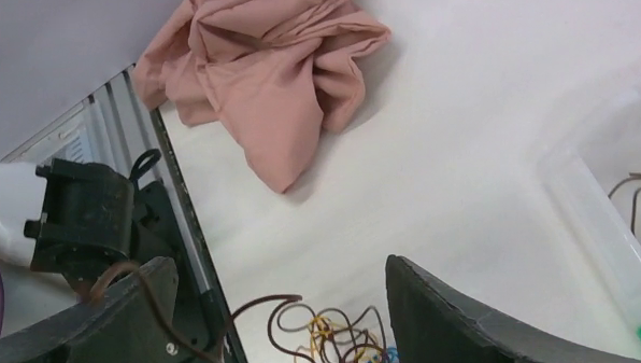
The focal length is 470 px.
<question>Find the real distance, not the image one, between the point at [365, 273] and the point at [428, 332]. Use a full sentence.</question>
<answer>The vector from the point at [365, 273] to the point at [428, 332] has a length of 27.4 centimetres.</answer>
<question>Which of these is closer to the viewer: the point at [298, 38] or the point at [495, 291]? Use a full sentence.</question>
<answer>Comparing the point at [298, 38] with the point at [495, 291], the nearer to the camera is the point at [495, 291].</answer>
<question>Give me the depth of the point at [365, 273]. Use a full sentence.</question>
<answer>In camera coordinates, the point at [365, 273] has a depth of 37.4 centimetres.</answer>
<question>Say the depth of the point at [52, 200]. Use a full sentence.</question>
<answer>The distance between the lens and the point at [52, 200] is 31.5 centimetres.</answer>
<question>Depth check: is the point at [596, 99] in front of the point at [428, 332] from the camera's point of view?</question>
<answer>no</answer>
